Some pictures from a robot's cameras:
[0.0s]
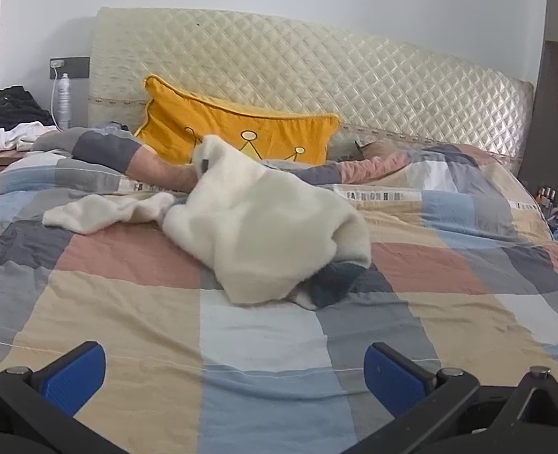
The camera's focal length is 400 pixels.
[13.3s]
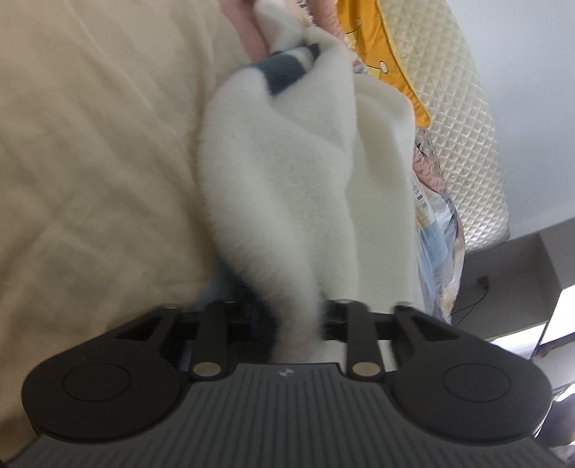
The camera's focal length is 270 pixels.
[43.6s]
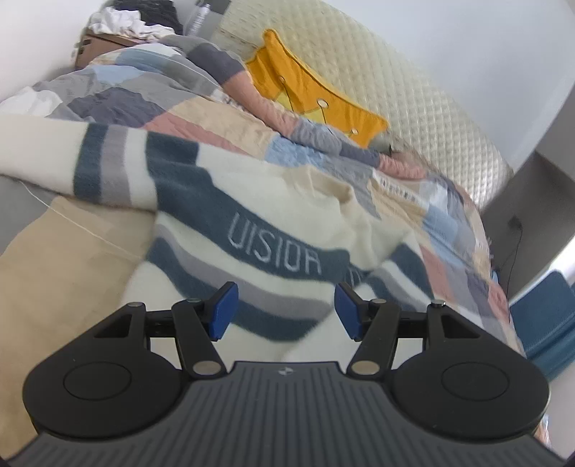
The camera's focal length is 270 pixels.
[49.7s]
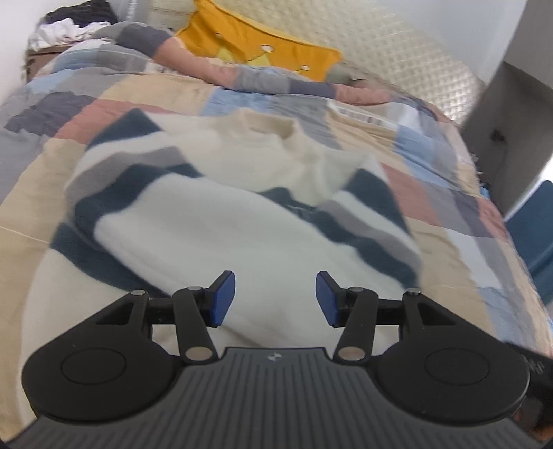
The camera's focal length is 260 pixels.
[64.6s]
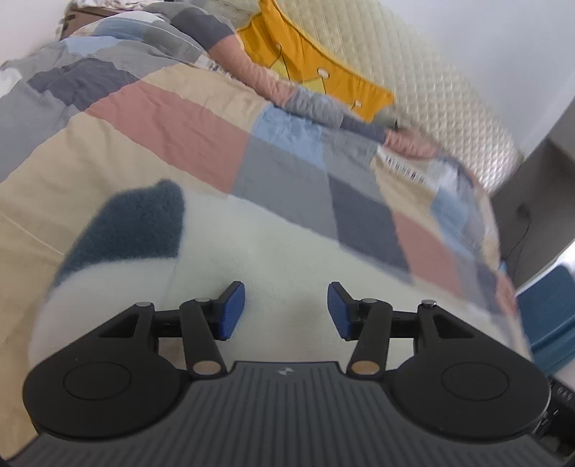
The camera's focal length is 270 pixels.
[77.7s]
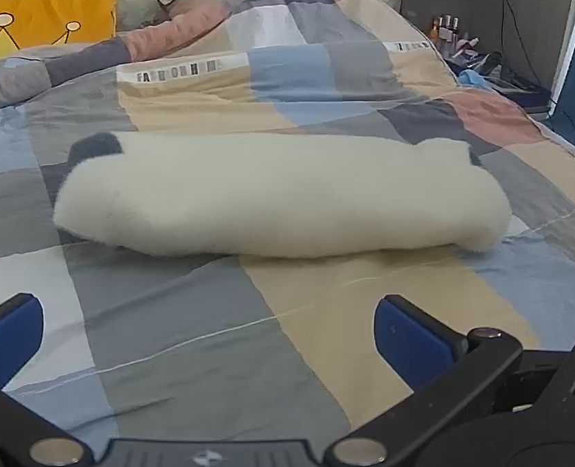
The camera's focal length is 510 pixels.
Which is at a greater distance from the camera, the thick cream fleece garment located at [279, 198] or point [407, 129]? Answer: Point [407, 129]
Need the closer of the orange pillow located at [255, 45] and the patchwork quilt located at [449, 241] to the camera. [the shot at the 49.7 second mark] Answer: The patchwork quilt
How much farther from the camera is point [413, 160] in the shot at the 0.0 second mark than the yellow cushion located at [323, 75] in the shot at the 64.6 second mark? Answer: 34.2 cm
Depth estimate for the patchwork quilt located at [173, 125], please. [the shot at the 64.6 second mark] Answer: 36.6 cm
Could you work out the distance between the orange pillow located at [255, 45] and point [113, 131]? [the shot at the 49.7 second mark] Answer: 77.4 cm
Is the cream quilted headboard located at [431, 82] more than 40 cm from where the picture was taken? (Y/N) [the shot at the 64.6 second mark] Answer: Y
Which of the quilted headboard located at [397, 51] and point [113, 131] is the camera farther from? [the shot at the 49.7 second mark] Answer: The quilted headboard located at [397, 51]
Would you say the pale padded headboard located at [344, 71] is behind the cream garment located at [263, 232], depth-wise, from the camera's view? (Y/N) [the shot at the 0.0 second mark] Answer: Y
